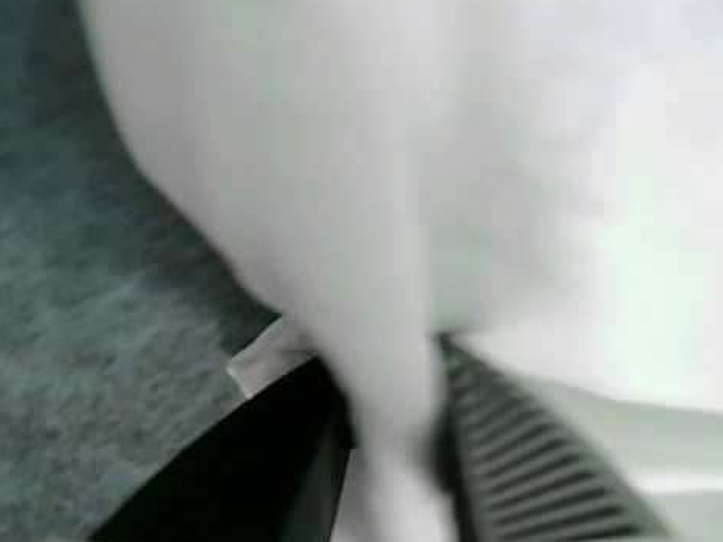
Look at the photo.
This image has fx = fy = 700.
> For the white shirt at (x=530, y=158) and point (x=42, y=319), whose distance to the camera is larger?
The white shirt at (x=530, y=158)
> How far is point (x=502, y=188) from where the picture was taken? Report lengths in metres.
0.144 m
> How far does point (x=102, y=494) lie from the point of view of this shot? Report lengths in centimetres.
13.3 cm
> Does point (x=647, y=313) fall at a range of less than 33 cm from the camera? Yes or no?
Yes
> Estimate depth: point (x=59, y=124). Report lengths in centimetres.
9.8 cm
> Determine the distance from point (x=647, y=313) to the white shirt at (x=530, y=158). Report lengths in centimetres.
4.9 cm
